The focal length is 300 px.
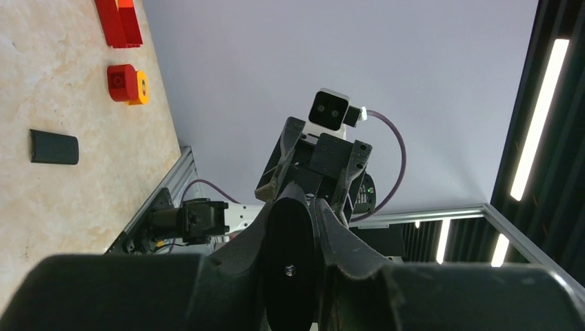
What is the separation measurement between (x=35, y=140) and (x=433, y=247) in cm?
450.4

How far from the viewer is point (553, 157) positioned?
2035 mm

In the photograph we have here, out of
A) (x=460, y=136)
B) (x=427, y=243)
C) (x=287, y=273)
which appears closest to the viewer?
(x=287, y=273)

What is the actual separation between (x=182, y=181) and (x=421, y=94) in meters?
0.688

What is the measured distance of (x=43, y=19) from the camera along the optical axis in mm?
379

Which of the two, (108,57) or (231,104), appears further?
(231,104)

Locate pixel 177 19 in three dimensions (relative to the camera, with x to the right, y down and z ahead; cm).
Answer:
(-29.0, -35.4, 71.6)

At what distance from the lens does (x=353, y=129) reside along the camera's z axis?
860 millimetres

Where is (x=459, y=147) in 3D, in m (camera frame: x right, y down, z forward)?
(0.486, -0.055, 0.891)

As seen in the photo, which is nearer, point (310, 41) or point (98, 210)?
point (98, 210)

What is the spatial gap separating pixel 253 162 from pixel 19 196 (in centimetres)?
59.6

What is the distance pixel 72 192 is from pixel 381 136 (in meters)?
0.734

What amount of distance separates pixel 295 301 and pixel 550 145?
2704 mm

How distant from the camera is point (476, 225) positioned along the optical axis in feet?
9.516

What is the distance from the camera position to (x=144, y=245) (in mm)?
554

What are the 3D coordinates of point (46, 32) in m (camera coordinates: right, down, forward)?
(-0.325, -0.173, 0.382)

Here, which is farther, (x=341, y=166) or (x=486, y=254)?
(x=486, y=254)

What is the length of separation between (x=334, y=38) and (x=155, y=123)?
47.8 centimetres

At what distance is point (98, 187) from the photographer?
0.459 meters

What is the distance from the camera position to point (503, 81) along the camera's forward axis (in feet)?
2.640

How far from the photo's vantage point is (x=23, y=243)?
328mm

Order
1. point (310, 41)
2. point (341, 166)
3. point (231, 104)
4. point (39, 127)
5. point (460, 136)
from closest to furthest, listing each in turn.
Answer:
point (341, 166)
point (39, 127)
point (310, 41)
point (231, 104)
point (460, 136)

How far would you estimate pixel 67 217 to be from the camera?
394 millimetres
